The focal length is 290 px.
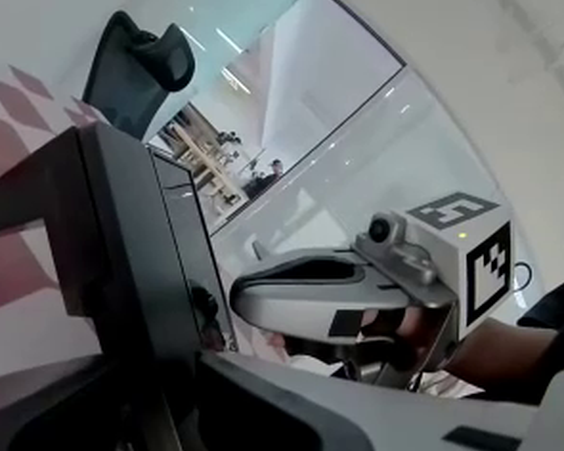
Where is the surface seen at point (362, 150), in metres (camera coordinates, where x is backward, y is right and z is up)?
(-2.160, 0.595, 0.532)

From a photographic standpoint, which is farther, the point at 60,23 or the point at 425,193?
the point at 425,193

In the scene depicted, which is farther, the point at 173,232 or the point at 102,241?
the point at 173,232

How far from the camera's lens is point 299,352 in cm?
23.1

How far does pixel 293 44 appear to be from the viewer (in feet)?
8.44

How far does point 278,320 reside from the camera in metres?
0.17

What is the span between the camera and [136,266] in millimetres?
92

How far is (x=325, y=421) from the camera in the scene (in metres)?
0.06

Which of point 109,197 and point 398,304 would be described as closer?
point 109,197

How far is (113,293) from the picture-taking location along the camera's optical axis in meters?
0.09

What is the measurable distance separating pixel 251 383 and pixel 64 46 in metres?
1.29

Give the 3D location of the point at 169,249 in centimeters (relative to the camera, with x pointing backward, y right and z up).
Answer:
(-11.1, -4.5, -1.0)

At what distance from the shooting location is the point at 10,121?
0.18 metres

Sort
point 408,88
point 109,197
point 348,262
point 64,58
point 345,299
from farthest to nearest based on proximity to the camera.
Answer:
1. point 408,88
2. point 64,58
3. point 348,262
4. point 345,299
5. point 109,197

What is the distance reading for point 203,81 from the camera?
1.93 meters

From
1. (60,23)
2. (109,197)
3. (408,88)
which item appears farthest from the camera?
(408,88)

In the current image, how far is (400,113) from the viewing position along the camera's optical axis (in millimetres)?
2146

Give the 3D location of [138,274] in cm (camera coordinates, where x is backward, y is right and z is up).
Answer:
(-9.2, -4.9, -1.8)

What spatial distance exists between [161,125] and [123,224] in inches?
85.09

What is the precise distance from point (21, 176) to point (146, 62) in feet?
3.20

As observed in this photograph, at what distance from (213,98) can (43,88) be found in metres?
3.04

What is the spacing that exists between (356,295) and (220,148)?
3.16 m

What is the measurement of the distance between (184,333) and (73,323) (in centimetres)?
8.0
